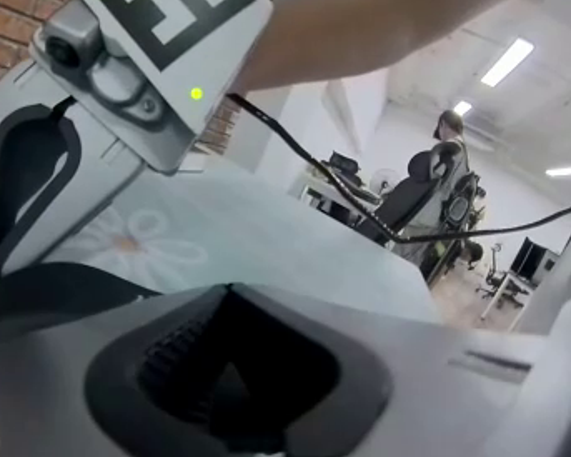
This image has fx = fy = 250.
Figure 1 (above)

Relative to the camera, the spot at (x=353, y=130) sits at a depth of 3097 mm.
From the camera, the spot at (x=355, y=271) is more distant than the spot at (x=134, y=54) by 372 mm.
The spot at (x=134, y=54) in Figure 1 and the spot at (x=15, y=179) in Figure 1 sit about 107 mm from each other.
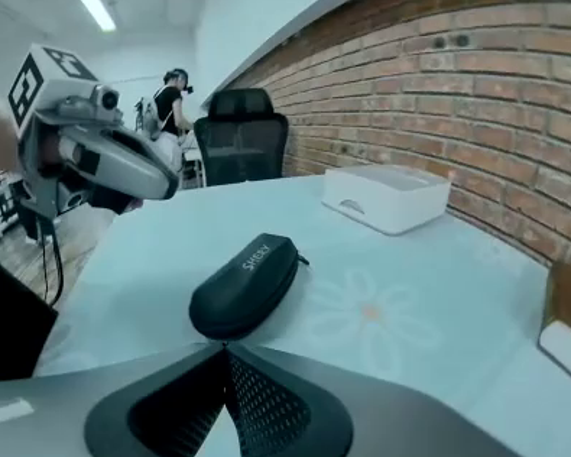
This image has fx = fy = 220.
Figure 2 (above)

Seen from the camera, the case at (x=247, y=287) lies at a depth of 187 mm.
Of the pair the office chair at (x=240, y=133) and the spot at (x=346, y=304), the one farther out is the office chair at (x=240, y=133).
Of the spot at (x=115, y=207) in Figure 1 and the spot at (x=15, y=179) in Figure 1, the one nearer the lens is the spot at (x=15, y=179) in Figure 1.
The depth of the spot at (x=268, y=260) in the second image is 221 mm.
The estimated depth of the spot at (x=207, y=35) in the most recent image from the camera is 2441 mm.
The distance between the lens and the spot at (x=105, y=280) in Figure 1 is 94 mm.
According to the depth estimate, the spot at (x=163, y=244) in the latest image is 344 mm from the camera.
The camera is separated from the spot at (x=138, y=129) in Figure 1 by 108 mm.
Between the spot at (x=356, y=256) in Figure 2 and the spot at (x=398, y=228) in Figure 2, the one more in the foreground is the spot at (x=356, y=256) in Figure 2.
